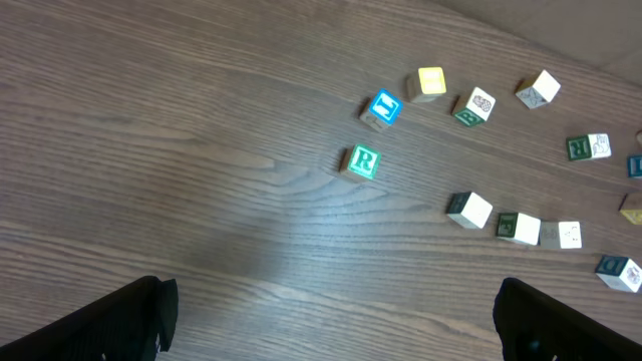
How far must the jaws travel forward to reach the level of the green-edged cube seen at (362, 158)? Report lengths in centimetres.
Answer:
Roughly 24 centimetres.
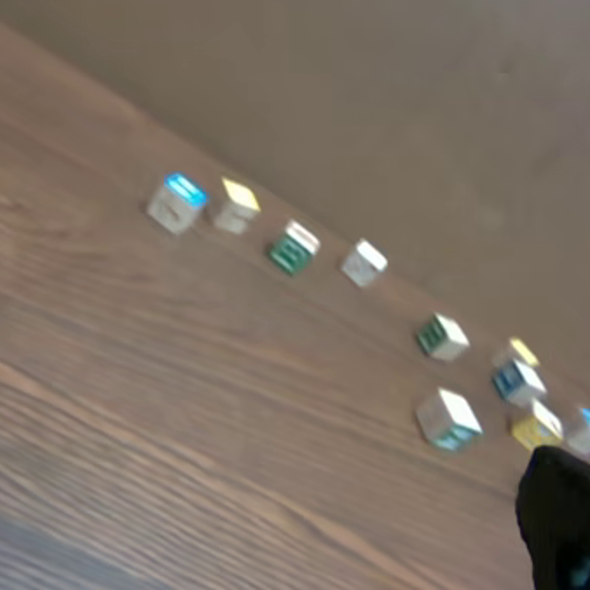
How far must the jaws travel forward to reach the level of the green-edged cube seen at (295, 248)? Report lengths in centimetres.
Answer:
Roughly 38 centimetres.
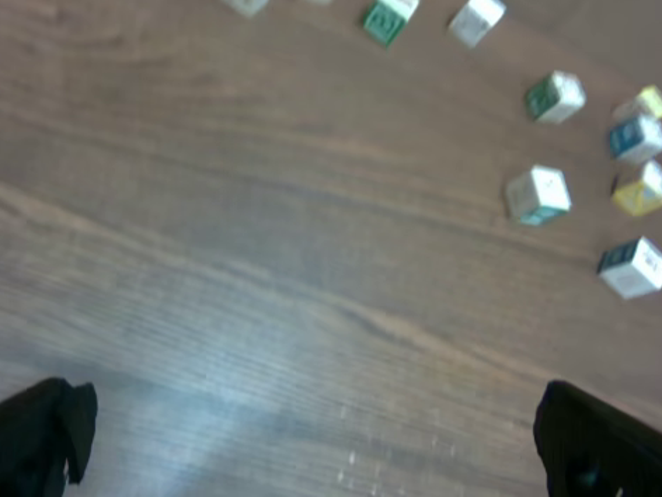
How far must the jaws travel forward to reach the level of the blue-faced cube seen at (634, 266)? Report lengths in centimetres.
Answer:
Roughly 23 centimetres.
